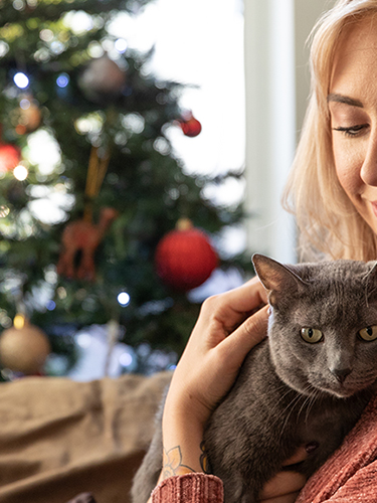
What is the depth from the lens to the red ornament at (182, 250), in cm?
244.7
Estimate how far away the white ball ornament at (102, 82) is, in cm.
242.6
